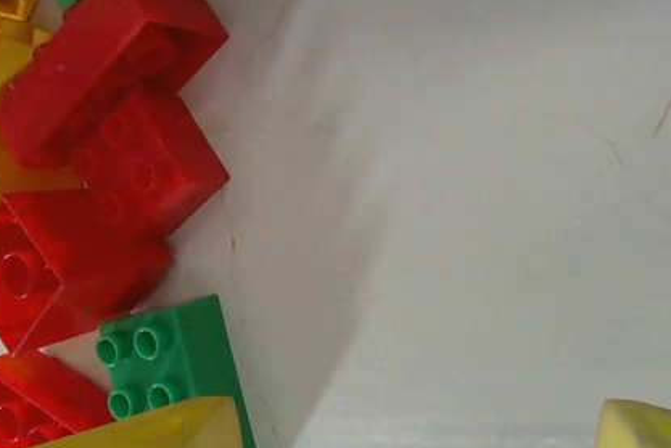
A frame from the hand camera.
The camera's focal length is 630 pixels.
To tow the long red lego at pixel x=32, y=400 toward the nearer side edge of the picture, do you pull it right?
no
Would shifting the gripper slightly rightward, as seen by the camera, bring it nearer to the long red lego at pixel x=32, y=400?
no
